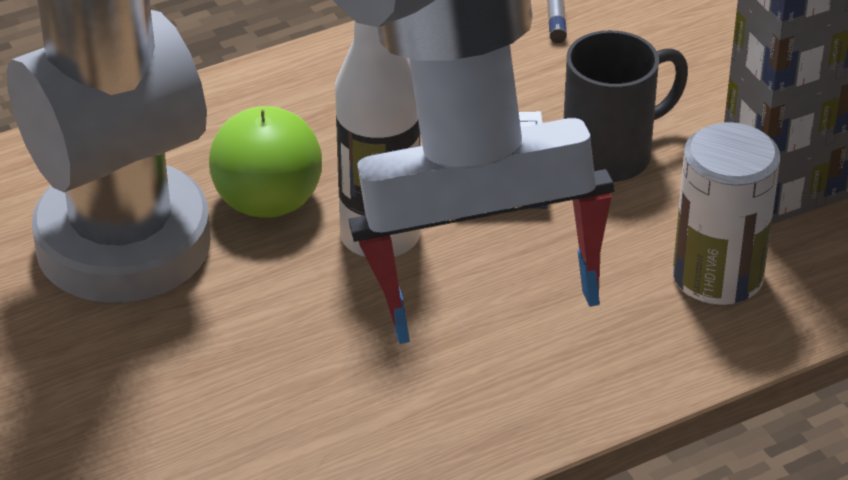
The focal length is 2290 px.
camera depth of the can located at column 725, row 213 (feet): 5
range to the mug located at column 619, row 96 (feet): 6
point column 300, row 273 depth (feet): 5
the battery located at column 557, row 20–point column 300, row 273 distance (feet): 1
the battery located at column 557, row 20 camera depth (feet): 6
